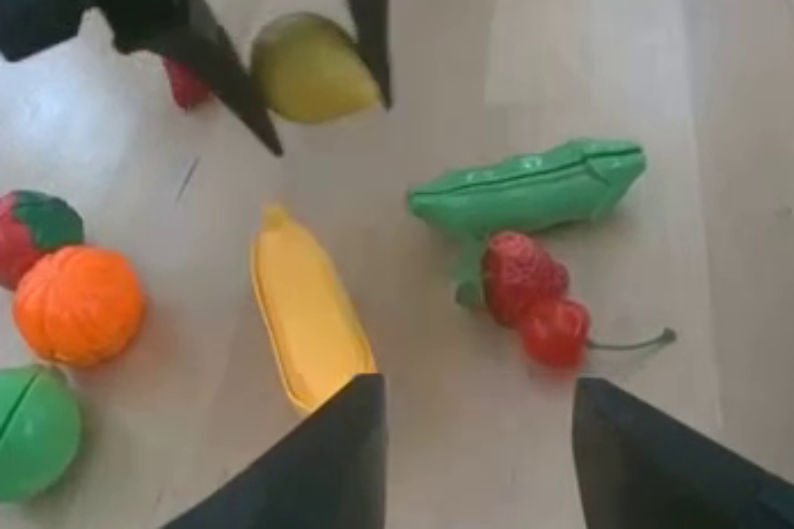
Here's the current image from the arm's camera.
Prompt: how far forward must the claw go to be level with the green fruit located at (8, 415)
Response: 13.5 centimetres.

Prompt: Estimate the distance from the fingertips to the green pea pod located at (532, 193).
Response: 19.5 centimetres.

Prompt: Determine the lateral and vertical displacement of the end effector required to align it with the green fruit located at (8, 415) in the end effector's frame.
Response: Left 15.1 centimetres, then down 7.1 centimetres.

